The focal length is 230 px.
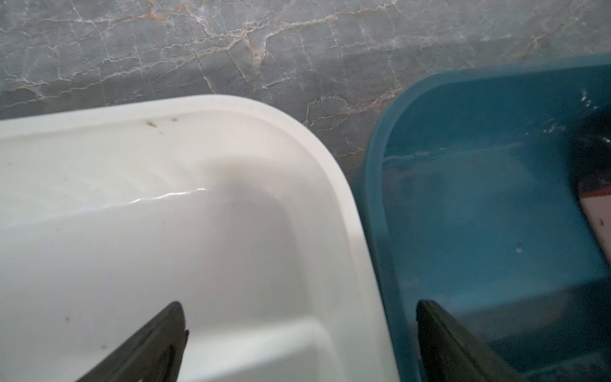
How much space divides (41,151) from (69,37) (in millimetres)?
122

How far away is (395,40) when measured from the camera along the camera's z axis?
17.9 cm

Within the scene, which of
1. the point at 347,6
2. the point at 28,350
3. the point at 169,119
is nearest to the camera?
the point at 169,119

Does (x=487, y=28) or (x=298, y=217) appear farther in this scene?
(x=487, y=28)

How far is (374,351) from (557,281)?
6.18 inches

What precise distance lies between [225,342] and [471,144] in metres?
0.19

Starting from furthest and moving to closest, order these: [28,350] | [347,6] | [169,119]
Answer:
[347,6] → [28,350] → [169,119]

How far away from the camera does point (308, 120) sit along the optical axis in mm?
156

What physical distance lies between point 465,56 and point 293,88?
13.9cm

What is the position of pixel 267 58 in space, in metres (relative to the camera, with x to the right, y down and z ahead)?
(-0.027, -0.088, 0.161)

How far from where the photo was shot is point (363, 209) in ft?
0.29

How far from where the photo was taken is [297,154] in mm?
90

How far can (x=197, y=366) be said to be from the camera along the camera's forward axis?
12.0 cm

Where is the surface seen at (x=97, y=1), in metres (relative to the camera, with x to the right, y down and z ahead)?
(-0.143, -0.122, 0.152)

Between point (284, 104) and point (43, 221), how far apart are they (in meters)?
0.15

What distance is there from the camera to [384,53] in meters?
0.17

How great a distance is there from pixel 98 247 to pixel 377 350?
144mm

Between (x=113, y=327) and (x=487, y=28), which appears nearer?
(x=113, y=327)

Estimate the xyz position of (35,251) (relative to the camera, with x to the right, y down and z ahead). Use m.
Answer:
(-0.143, 0.030, 0.118)

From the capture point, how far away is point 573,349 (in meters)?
0.15

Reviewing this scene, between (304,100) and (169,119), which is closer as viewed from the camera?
(169,119)

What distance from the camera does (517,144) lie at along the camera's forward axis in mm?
172

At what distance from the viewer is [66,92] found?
138mm
